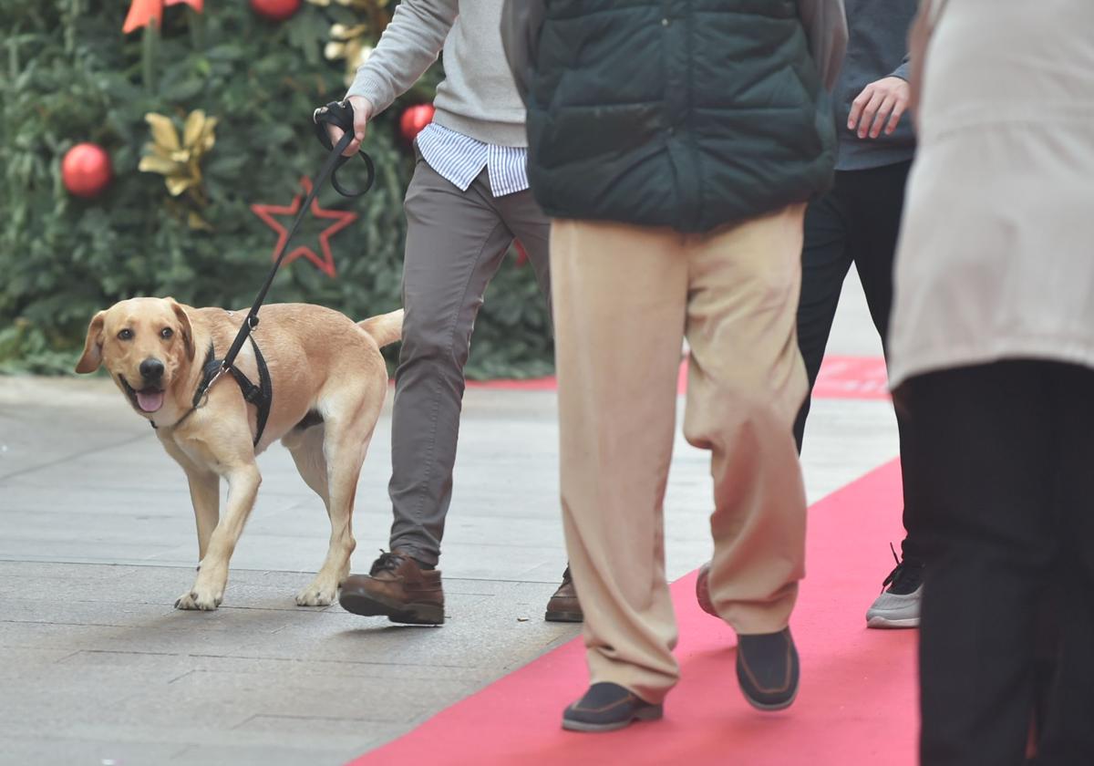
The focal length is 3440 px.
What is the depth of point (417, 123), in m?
18.812
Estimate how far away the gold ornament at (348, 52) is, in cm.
1906.2
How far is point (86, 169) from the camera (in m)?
19.281
